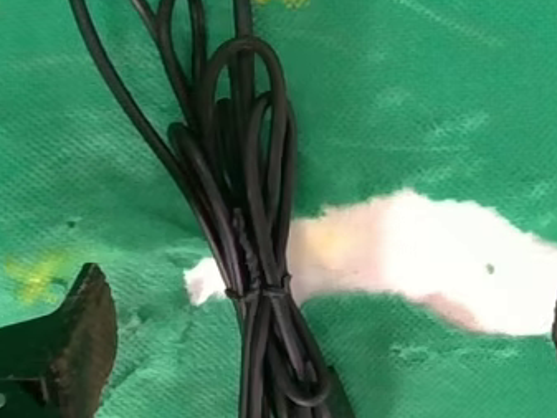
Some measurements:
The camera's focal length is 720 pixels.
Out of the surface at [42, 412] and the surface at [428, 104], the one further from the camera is the surface at [428, 104].
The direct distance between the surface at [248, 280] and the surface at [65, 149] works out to 5.0 cm.
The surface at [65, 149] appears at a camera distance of 16.1 cm.
